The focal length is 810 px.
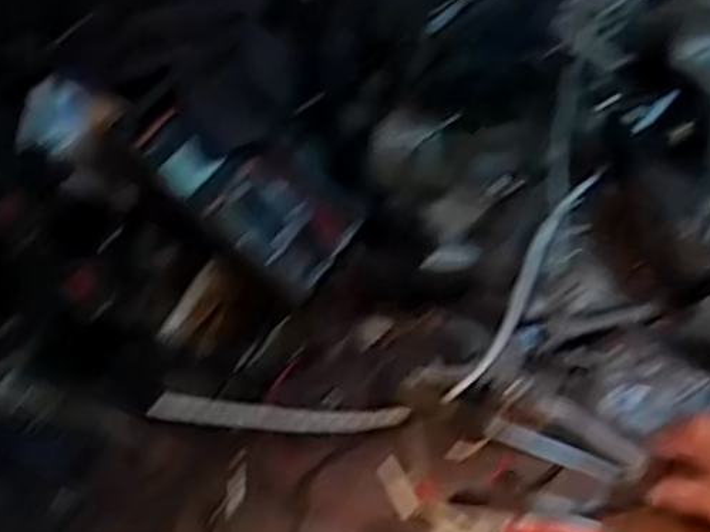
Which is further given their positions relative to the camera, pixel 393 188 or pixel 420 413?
pixel 393 188

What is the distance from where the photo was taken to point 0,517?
63.1 cm

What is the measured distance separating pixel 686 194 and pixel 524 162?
14.9cm

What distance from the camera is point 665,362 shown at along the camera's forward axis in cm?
68.6

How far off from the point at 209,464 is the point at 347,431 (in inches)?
4.47

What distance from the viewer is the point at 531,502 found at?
2.079 feet

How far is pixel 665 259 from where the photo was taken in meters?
0.709

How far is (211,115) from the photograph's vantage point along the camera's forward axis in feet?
2.243

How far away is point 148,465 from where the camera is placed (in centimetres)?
62.6

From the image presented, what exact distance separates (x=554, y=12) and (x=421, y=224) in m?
0.318

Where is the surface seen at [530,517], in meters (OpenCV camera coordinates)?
(0.134, 0.193, 0.621)

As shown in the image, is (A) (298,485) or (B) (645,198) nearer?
(A) (298,485)

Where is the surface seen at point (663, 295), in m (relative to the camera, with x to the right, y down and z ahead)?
(0.270, 0.026, 0.712)

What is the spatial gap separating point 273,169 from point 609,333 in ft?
1.039

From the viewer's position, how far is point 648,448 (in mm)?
630

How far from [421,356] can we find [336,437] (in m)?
0.101

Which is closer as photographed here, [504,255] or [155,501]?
[155,501]

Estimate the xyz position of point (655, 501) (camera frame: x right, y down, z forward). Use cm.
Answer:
(22.2, 17.4, 60.0)

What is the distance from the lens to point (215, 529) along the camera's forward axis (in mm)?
630

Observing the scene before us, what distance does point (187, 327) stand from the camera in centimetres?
68.5

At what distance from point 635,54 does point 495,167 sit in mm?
200
